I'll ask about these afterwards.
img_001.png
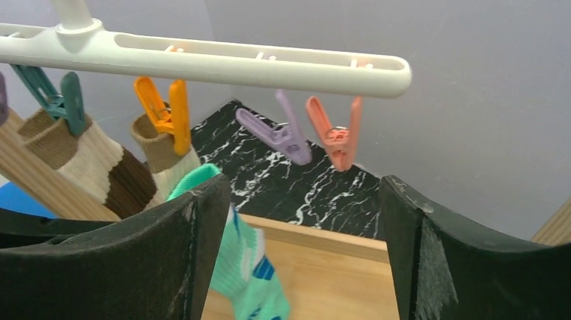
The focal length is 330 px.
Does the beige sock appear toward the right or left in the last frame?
left
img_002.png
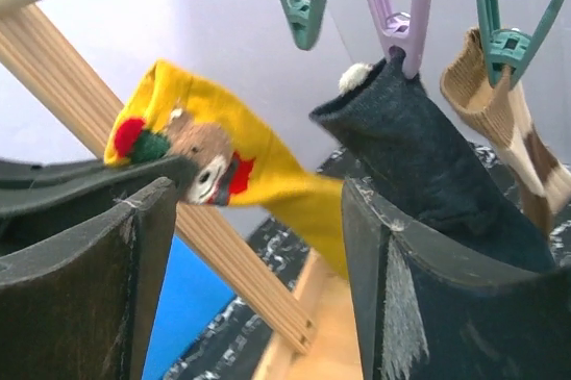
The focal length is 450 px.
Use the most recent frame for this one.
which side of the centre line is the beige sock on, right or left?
right
